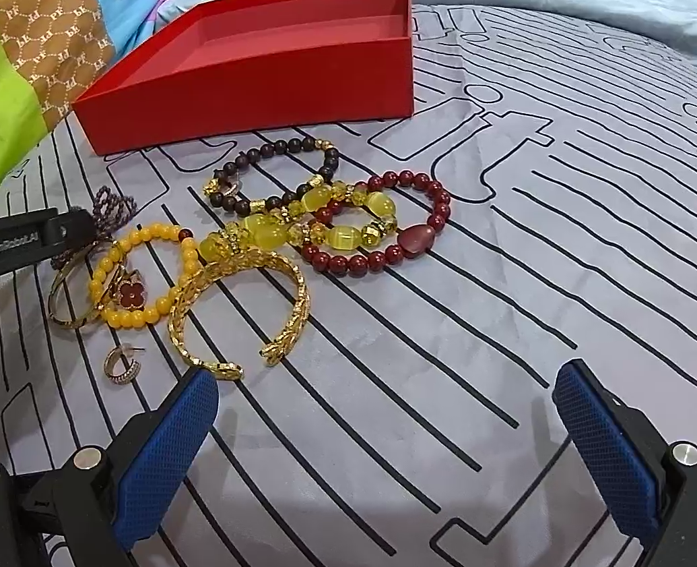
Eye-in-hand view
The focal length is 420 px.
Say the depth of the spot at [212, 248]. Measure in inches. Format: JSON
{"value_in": 6.8}
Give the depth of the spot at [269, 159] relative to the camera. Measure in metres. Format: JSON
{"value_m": 0.225}
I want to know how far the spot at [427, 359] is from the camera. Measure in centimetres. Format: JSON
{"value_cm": 14.0}
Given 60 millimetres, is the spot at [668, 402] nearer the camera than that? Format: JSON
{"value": false}
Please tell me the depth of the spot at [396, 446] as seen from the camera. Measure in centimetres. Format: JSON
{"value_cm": 12.3}
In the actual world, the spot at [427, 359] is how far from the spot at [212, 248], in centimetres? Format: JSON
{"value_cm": 10.1}
